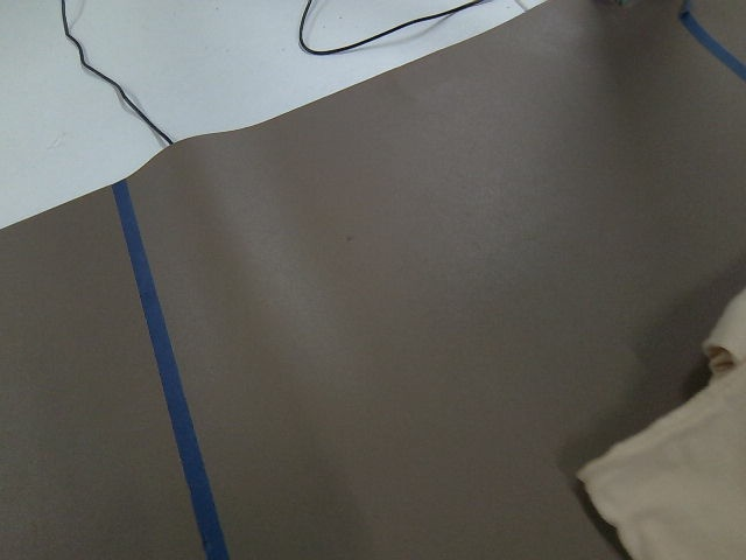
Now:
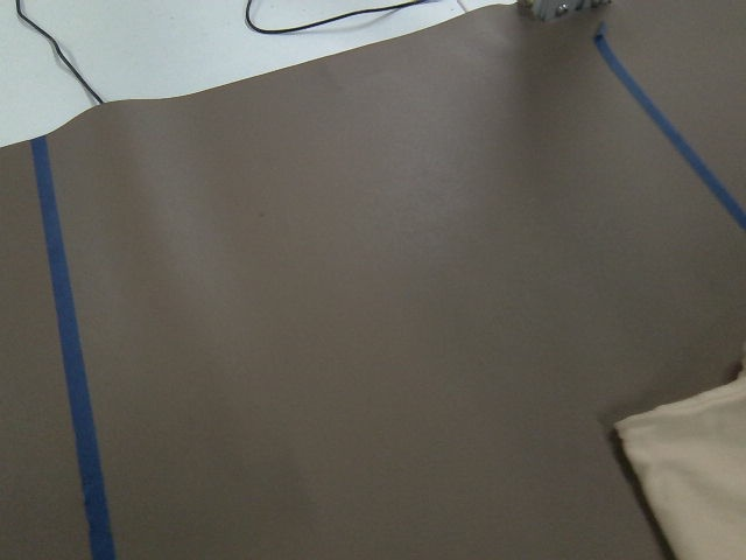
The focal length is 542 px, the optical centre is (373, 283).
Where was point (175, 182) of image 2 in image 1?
[258, 214]
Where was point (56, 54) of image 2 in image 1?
[121, 98]
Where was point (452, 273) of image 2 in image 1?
[561, 284]
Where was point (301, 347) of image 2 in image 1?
[407, 376]
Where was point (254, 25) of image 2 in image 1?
[309, 47]
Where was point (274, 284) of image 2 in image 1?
[371, 311]
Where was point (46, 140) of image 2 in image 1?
[126, 184]
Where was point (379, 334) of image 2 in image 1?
[489, 356]
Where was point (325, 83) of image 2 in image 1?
[397, 97]
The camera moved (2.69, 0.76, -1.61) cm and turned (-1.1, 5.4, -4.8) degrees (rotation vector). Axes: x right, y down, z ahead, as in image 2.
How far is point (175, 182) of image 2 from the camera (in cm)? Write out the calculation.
In image 1: (258, 214)
Lens distortion: small
Without the rotation = (258, 214) rotated by (1.1, -5.4, 4.8) degrees = (210, 190)
Shift in x = 210 − 175 = 35 px
Pixels from centre = 210 − 373 = -163 px
Depth = (focal length × move right − pixels from centre × move ahead) / shift = (542 × 2.69 − (-163) × (-1.61)) / 35 = (1457.98 − 262.43) / 35 = 1195.55 / 35 = 34.2 cm
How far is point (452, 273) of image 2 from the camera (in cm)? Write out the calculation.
In image 1: (561, 284)
Lens distortion: small
Without the rotation = (561, 284) rotated by (1.1, -5.4, 4.8) degrees = (505, 287)
Shift in x = 505 − 452 = 53 px
Pixels from centre = 505 − 373 = 132 px
Depth = (focal length × move right − pixels from centre × move ahead) / shift = (542 × 2.69 − 132 × (-1.61)) / 53 = (1457.98 − (-212.52)) / 53 = 1670.5 / 53 = 31.5 cm
